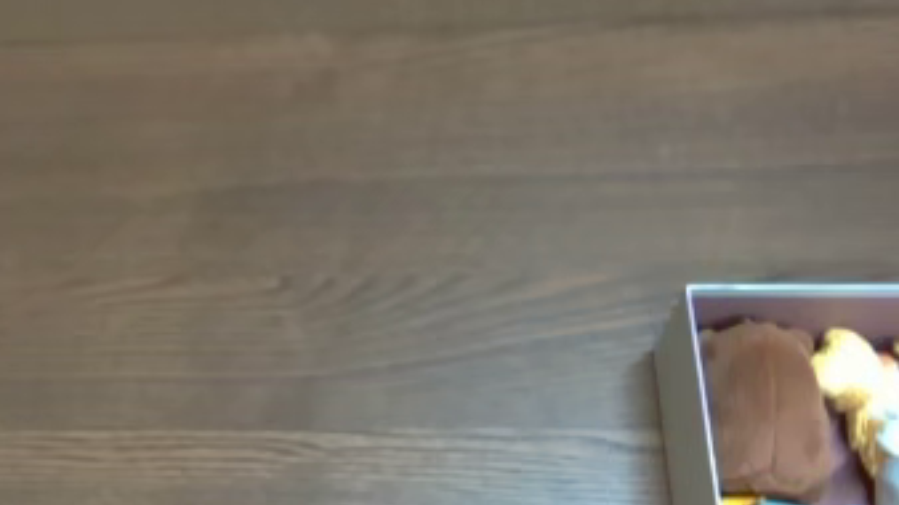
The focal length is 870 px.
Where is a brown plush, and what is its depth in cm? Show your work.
Pixel: (772, 453)
Opposite edges: (752, 321), (784, 499)
Apparent size = √((784 - 752)² + (499 - 321)²) = 181 px
Physical size ≈ 10.3 cm
Distance = focal length × physical size / apparent size = 870 × 10.3 / 181 = 49.5 cm
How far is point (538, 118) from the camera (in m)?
0.697
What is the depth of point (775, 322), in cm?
54.0
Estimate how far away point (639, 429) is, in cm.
57.2
